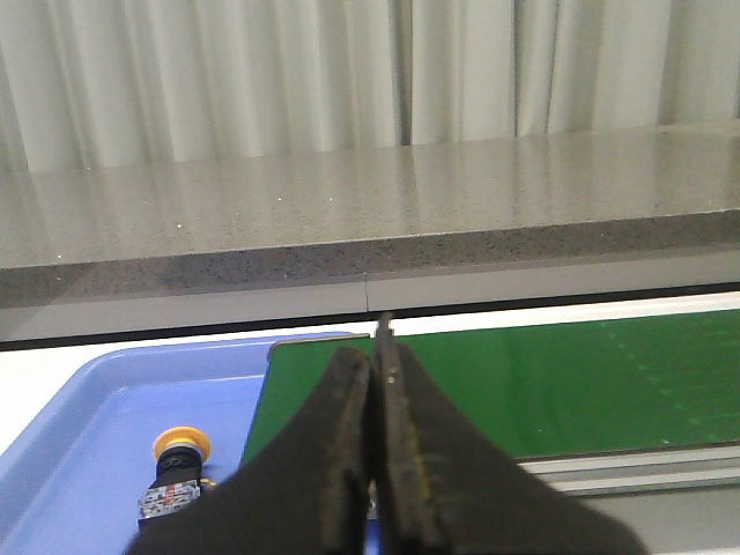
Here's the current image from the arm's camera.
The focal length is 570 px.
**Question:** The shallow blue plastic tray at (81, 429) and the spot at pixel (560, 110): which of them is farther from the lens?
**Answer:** The spot at pixel (560, 110).

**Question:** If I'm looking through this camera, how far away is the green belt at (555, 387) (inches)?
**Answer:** About 14.2 inches.

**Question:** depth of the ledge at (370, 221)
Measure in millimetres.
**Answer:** About 667 millimetres.

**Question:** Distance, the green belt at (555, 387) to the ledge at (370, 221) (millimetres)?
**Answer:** About 349 millimetres.

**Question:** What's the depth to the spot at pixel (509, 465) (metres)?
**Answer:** About 0.074 metres.

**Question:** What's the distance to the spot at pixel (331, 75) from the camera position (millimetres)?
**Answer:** About 1144 millimetres.

